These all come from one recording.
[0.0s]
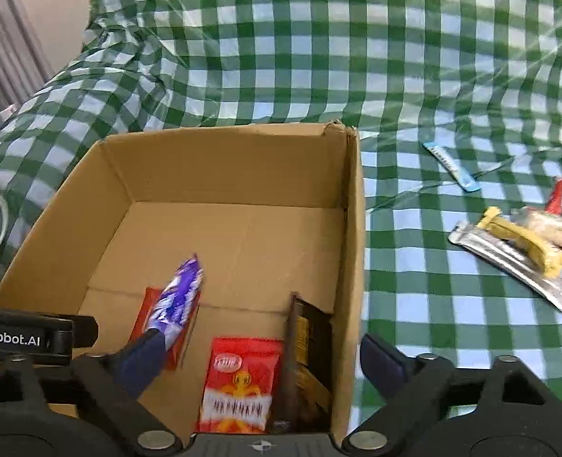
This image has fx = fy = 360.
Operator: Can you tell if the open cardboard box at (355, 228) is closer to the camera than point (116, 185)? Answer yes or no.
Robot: Yes.
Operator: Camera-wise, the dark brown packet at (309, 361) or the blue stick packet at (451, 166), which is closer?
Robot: The dark brown packet.
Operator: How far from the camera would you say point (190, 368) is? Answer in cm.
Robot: 27.3 cm.
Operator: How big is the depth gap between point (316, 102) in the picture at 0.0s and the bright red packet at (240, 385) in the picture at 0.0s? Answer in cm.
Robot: 29.3 cm.
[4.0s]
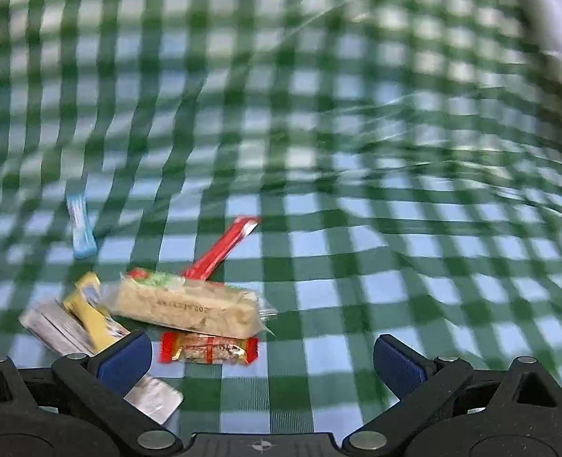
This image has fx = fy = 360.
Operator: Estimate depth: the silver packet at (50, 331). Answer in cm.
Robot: 22.9 cm.
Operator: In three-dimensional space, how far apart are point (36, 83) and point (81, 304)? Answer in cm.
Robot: 35.5 cm.
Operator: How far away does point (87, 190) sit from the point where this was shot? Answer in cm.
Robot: 37.2 cm.
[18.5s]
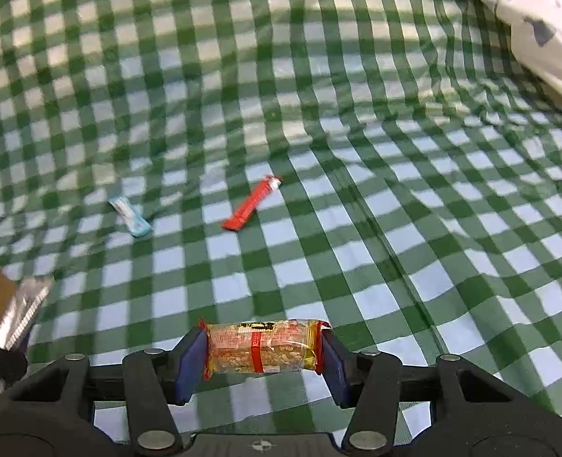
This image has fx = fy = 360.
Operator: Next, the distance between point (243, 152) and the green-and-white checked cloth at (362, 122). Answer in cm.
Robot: 18.7 cm.
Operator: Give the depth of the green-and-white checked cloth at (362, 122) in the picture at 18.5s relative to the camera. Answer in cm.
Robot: 52.1 cm.
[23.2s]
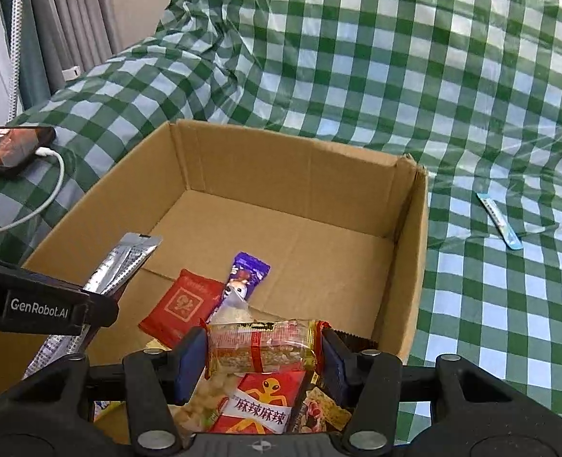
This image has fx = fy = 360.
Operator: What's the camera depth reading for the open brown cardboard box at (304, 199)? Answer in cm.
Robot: 38.0 cm.
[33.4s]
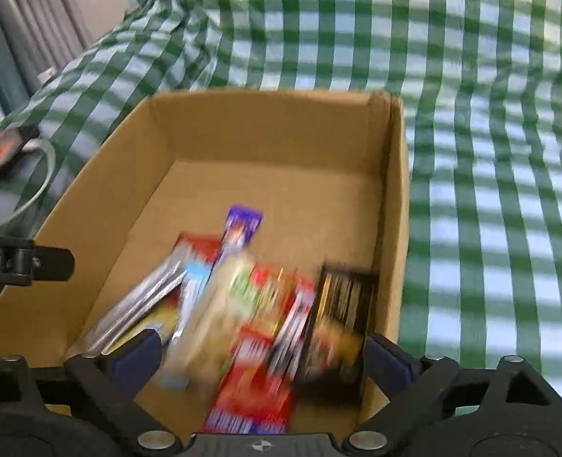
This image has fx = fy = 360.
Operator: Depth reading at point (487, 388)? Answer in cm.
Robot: 7.0 cm.
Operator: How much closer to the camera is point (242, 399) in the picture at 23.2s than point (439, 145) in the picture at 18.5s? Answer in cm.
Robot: 21.6 cm.
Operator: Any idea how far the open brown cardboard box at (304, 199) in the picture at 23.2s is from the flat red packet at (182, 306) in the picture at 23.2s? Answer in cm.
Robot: 16.7 cm.
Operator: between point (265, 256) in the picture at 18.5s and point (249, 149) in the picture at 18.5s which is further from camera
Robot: Point (249, 149) in the picture at 18.5s.
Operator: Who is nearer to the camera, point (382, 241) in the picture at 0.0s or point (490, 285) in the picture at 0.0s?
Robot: Point (490, 285) in the picture at 0.0s.
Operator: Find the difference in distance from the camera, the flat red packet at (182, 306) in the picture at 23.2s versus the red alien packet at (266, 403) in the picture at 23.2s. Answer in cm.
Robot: 6.8 cm.
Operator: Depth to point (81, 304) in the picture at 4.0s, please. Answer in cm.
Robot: 22.9 cm.
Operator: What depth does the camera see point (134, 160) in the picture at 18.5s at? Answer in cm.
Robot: 49.0 cm.
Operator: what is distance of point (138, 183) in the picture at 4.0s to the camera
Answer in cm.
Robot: 38.5 cm.
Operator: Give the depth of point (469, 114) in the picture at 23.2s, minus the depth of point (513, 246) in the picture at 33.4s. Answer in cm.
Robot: 16.6 cm.
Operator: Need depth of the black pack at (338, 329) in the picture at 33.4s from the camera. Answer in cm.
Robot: 25.1 cm.
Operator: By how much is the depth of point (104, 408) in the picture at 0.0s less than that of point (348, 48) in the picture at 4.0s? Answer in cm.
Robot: 36.3 cm.
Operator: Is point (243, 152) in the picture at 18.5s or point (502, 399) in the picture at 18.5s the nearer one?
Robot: Point (502, 399) in the picture at 18.5s.
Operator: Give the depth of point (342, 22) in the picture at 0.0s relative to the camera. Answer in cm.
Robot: 48.5 cm.
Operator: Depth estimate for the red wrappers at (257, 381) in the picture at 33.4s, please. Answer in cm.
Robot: 23.9 cm.
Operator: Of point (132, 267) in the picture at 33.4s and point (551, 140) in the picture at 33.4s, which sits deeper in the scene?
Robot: Point (551, 140) in the picture at 33.4s.
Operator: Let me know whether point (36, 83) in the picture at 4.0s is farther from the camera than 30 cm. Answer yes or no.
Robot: Yes.
